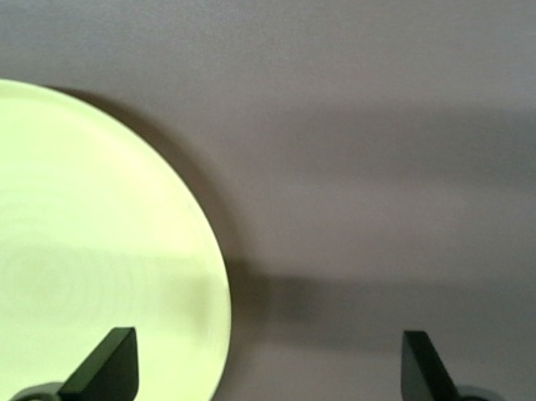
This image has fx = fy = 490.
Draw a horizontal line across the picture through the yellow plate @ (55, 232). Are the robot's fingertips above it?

no

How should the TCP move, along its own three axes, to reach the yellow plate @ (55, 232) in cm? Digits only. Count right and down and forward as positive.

-9.8, -2.7, +5.0

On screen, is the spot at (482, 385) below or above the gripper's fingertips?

below

